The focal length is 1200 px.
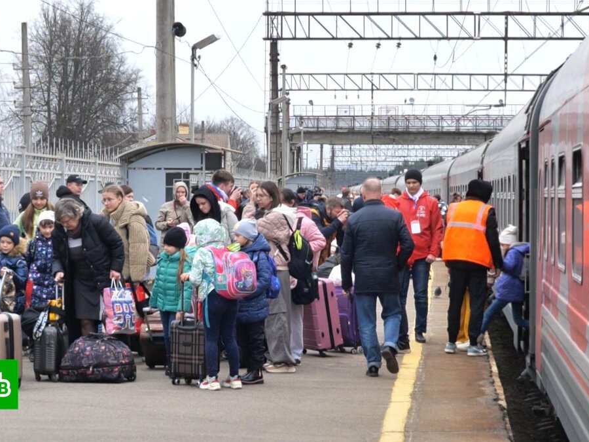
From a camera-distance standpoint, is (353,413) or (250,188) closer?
(353,413)

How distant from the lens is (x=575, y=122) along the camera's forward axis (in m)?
7.11

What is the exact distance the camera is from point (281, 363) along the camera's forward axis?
10.8 metres

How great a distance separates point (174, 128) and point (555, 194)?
40.3 feet

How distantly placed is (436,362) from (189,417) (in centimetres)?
371

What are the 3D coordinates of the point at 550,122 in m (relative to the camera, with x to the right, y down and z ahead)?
(1.92, -0.74, 9.02)

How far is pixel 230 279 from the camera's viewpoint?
30.6ft

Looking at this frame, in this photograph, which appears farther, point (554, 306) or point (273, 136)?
point (273, 136)

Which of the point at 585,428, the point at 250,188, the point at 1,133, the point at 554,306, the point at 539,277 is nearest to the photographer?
the point at 585,428

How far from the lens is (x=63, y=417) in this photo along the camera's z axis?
8.29 meters

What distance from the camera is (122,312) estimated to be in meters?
10.4

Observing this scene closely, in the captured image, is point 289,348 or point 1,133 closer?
point 289,348

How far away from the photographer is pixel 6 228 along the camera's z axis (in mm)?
10568

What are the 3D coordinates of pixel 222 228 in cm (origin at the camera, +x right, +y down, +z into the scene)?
(-57, 6, 956)

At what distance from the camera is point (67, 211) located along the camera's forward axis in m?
10.0

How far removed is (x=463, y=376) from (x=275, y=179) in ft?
92.3

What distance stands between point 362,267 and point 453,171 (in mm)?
21992

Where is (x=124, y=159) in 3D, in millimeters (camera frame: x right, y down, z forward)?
(-2802, -1011, 19682)

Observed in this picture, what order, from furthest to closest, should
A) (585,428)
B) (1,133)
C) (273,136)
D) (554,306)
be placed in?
(1,133)
(273,136)
(554,306)
(585,428)

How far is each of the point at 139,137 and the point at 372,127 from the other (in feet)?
53.4

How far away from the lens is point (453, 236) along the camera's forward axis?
11.8 meters

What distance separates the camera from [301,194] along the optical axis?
1935cm

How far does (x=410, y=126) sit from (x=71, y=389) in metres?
54.1
